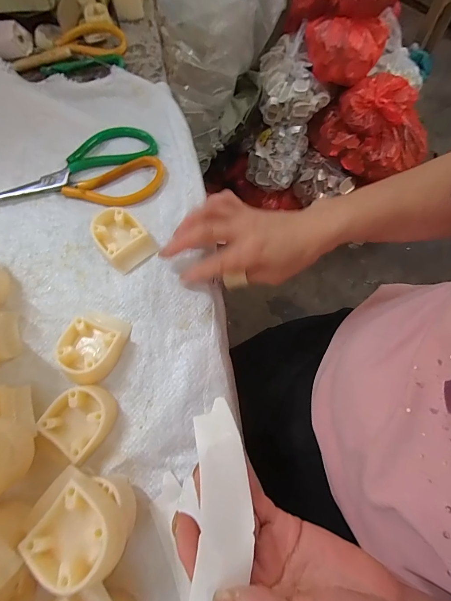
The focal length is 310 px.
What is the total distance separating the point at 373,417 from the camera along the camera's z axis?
0.24m

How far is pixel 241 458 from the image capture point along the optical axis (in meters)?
0.20

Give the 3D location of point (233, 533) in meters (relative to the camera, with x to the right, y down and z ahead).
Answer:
(0.004, 0.128, 0.171)

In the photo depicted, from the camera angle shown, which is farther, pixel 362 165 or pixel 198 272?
pixel 362 165

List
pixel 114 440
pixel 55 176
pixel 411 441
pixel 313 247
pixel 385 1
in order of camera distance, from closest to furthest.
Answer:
pixel 411 441, pixel 114 440, pixel 313 247, pixel 55 176, pixel 385 1

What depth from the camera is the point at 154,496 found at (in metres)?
0.24

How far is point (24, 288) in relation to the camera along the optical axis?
29.4 cm

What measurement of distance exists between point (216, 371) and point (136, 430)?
8.2 centimetres

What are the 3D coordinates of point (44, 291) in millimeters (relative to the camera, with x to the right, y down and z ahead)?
(-175, -8, 293)

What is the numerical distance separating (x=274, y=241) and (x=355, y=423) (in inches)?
6.49

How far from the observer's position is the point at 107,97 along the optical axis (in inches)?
14.84

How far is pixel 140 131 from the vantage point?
1.168 feet

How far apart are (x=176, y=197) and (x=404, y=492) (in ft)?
1.06

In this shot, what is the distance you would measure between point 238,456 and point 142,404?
10.3 centimetres

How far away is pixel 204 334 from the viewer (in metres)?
0.29

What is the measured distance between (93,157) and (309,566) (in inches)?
15.95

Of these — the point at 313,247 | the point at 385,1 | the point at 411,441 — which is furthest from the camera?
the point at 385,1

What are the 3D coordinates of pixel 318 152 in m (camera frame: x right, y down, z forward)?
(0.306, -0.488, 1.039)

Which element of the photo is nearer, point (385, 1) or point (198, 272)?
point (198, 272)

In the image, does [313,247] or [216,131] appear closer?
[313,247]

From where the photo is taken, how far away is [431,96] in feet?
4.93

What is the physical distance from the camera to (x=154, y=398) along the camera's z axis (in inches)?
10.38

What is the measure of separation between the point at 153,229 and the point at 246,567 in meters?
0.28
